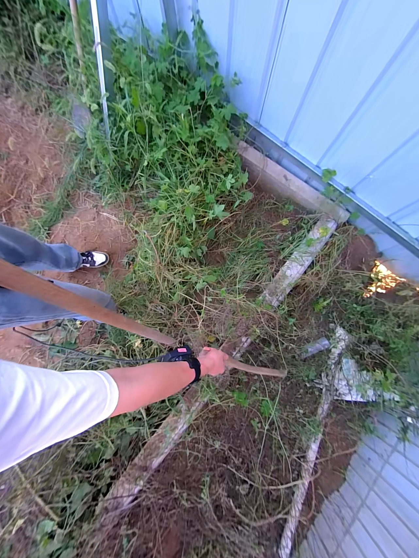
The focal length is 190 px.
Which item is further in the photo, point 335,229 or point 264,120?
point 264,120

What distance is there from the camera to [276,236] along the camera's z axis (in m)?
1.16

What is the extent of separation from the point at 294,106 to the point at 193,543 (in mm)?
2163

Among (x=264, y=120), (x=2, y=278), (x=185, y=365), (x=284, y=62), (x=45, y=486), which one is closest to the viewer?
(x=2, y=278)

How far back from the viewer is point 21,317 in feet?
1.59

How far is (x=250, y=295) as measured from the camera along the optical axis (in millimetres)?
1142

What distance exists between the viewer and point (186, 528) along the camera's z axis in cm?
80.7

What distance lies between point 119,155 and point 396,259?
1.60m

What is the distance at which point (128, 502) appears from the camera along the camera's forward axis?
0.81m

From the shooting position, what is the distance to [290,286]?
3.278 feet

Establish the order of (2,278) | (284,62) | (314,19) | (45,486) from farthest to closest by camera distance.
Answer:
(284,62)
(314,19)
(45,486)
(2,278)

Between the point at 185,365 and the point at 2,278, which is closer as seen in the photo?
the point at 2,278

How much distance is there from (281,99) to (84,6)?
1.23 meters

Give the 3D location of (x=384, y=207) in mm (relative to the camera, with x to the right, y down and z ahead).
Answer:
(828, -339, 920)

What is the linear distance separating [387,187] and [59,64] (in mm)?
1983

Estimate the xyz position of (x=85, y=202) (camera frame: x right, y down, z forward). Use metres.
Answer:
(-0.781, -0.484, 1.229)

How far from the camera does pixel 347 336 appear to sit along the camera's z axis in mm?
1074

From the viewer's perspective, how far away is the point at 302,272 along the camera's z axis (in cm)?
102.8

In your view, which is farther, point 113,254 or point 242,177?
point 113,254

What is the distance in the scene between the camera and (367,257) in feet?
3.69

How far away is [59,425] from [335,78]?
1398 millimetres

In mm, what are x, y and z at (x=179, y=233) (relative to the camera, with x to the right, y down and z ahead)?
(-157, -244, 1033)

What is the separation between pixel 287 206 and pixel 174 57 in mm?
929
